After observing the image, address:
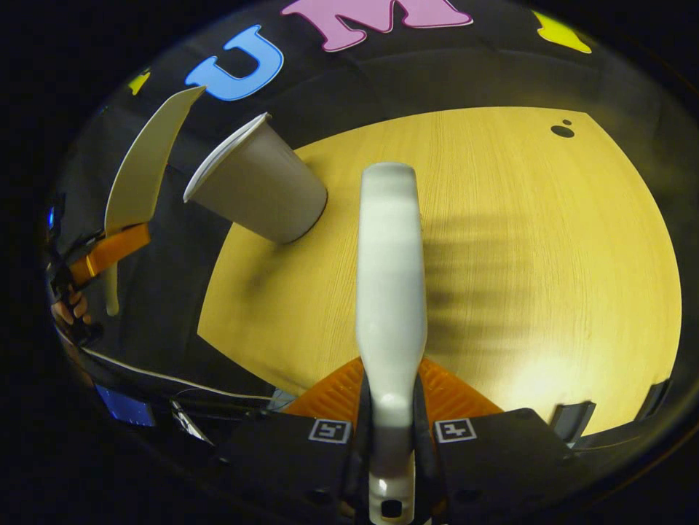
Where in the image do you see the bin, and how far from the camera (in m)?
(255, 193), 0.349 m

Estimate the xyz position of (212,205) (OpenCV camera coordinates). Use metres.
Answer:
(-0.236, -0.109, 0.336)

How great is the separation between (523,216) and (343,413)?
1.116ft

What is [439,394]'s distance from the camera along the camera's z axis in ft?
0.284

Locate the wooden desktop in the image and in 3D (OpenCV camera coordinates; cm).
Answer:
(535, 255), at (23.9, -1.2, 23.1)

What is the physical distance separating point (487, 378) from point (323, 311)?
26.2 centimetres

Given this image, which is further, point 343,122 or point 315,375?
point 343,122

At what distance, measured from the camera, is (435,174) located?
362 mm

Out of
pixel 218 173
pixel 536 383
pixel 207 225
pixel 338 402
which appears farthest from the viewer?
pixel 207 225

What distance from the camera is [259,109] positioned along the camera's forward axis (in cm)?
52.9

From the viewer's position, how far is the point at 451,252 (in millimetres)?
295

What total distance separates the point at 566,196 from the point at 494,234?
6.06 inches

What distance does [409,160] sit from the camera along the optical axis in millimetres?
409

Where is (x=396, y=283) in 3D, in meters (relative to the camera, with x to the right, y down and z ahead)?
(0.021, 0.011, 0.104)

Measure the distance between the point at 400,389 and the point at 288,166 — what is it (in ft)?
1.337

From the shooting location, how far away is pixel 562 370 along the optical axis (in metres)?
0.155

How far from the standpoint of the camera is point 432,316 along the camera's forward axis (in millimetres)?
275

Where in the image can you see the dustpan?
(142,168)

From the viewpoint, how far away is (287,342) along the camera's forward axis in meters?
0.374

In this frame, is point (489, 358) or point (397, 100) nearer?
point (489, 358)
